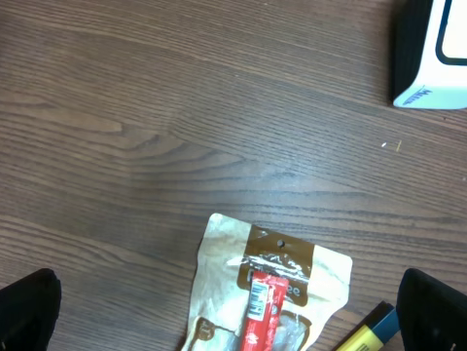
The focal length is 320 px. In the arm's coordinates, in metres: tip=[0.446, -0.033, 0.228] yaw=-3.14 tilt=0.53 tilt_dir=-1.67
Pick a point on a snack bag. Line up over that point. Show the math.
Snack bag: pixel (243, 249)
Spot straight below the gripper: (210, 225)
Error right in the image ≈ 0.033 m
Error up in the image ≈ -0.023 m
Image right, in the arm's axes = (cos(yaw), sin(yaw)) = (cos(-3.14), sin(-3.14)) = (-1.000, -0.002)
Image up, in the arm's axes = (-sin(yaw), cos(yaw)) = (0.002, -1.000)
Move = error right · image right + error up · image up = 0.033 · (-1.000, -0.002) + (-0.023) · (0.002, -1.000) = (-0.033, 0.023) m
Goal = tip + move = (0.446, -0.033) + (-0.033, 0.023) = (0.413, -0.010) m
Distance to move = √((-0.033)² + 0.023²) = 0.040 m
Lined up before moving (within 0.02 m)? 0.040 ≥ 0.02, so no
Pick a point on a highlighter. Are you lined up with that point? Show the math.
Highlighter: pixel (379, 327)
Spot straight below the gripper: (210, 225)
Error right in the image ≈ 0.171 m
Error up in the image ≈ -0.099 m
Image right, in the arm's axes = (cos(yaw), sin(yaw)) = (cos(-3.14), sin(-3.14)) = (-1.000, -0.002)
Image up, in the arm's axes = (-sin(yaw), cos(yaw)) = (0.002, -1.000)
Move = error right · image right + error up · image up = 0.171 · (-1.000, -0.002) + (-0.099) · (0.002, -1.000) = (-0.171, 0.099) m
Goal = tip + move = (0.446, -0.033) + (-0.171, 0.099) = (0.275, 0.066) m
Distance to move = √((-0.171)² + 0.099²) = 0.198 m
Lined up (within 0.02 m)? 0.198 ≥ 0.02, so no
